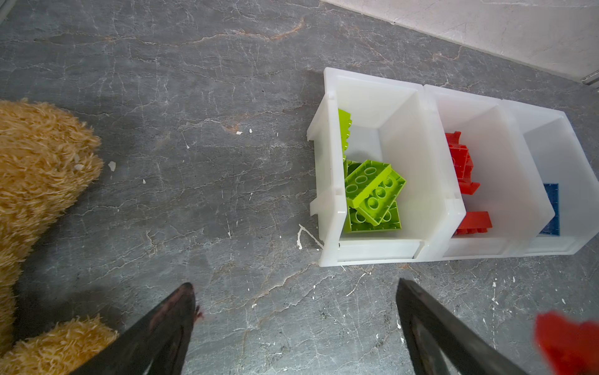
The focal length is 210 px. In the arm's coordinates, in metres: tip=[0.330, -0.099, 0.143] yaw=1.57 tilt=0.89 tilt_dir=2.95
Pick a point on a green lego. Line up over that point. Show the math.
Green lego: at (371, 172)
Where the gripper would land: (269, 286)
Error right in the picture ≈ 0.105 m
Error up in the picture ≈ 0.109 m
Picture right, in the arm's axes = (cos(yaw), sin(yaw)) = (cos(1.57), sin(1.57)) = (0.001, 1.000)
Picture up, in the arm's axes = (-sin(yaw), cos(yaw)) = (-1.000, 0.001)
Move = error right × picture right + error up × picture up = 0.105 × (0.001, 1.000) + 0.109 × (-1.000, 0.001) = (-0.109, 0.105) m
Target = tip + move = (0.330, -0.099) + (-0.109, 0.105) = (0.221, 0.006) m
Length of the move = √((-0.109)² + 0.105²) = 0.151 m
Lined up already (within 0.02 m)? 0.151 ≥ 0.02, so no
